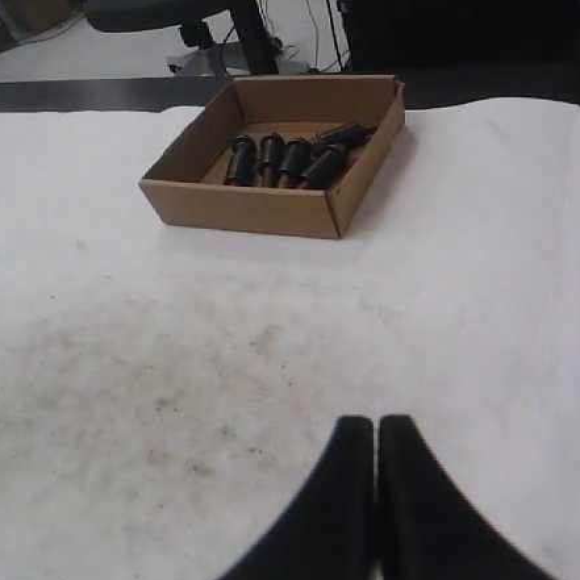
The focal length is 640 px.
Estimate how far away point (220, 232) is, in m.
0.468
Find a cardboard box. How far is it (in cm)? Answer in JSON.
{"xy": [258, 105], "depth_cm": 56.5}
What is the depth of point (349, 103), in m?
0.534
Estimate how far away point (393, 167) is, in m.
0.486
